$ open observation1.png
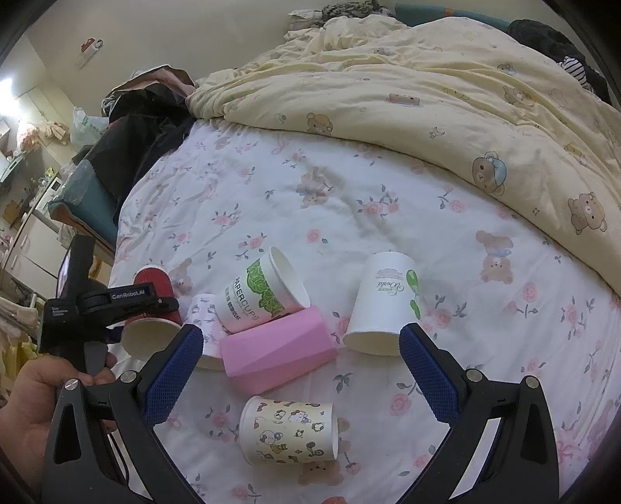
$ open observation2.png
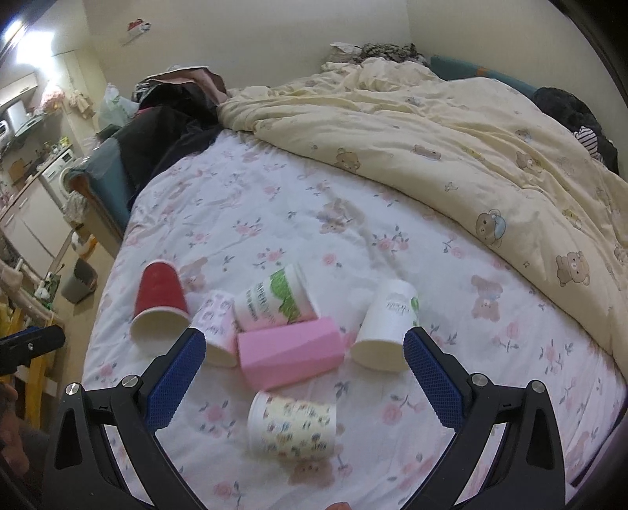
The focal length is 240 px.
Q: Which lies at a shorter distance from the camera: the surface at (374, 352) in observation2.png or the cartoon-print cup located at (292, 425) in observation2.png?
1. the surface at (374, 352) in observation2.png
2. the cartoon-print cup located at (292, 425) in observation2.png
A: 2
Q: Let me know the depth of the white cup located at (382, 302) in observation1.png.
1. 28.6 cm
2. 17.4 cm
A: 2
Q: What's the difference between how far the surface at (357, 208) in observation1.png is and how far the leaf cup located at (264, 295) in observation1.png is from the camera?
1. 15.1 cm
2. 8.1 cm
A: 2
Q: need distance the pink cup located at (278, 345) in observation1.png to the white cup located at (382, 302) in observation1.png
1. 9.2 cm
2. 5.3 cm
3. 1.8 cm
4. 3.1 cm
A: 1
